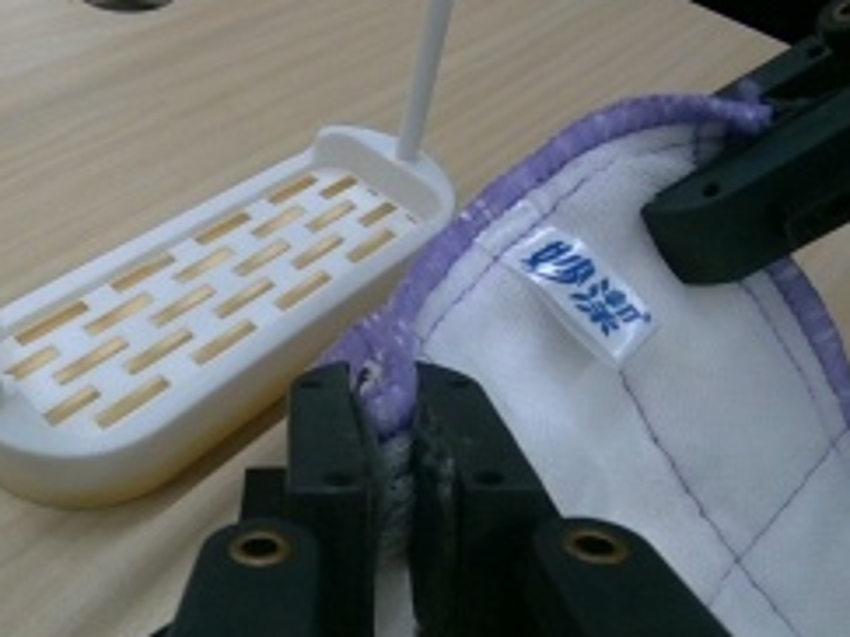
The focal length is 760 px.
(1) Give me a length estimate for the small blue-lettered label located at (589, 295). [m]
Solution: 0.023 m
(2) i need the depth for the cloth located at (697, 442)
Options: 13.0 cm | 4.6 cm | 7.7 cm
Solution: 13.0 cm
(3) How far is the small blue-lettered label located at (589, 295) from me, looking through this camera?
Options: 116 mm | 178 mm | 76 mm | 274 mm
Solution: 116 mm
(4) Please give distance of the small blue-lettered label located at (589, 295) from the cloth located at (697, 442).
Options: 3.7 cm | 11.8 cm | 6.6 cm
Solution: 3.7 cm
